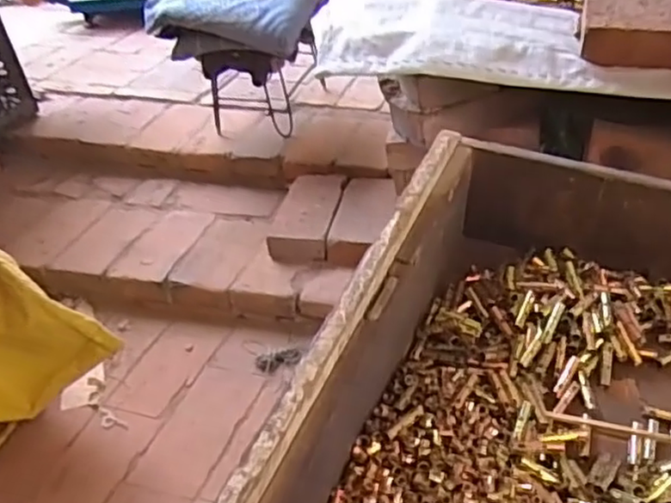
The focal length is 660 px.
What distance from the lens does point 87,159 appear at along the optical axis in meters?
1.528

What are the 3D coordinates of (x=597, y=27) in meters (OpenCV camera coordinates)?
(0.309, -0.265, 0.750)

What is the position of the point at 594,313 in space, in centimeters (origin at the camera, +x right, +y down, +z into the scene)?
(22.9, 5.5, 56.5)

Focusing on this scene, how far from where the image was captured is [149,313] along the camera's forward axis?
1240mm

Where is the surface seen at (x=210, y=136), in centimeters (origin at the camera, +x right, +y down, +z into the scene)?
(-27.2, -25.7, 152.3)

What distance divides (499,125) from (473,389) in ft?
1.685

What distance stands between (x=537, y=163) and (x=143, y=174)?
3.551ft

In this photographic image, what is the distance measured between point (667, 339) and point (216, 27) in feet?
3.372

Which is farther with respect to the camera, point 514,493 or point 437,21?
point 437,21

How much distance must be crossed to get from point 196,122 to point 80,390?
697 millimetres

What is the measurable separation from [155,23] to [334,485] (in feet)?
3.709

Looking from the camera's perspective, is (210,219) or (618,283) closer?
(618,283)

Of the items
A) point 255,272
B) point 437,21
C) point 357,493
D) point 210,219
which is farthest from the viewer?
point 210,219

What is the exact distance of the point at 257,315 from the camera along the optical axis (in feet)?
3.978

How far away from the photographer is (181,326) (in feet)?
4.009

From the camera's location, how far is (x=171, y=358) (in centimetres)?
116.8

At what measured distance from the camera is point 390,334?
0.490 metres

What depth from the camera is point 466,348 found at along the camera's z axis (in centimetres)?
54.3

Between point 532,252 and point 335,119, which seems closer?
point 532,252

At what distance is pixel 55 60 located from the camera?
1.861m

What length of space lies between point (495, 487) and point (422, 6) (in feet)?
2.173

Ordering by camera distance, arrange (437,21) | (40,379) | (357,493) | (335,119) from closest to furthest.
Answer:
(357,493)
(437,21)
(40,379)
(335,119)

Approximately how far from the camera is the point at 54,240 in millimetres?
1379
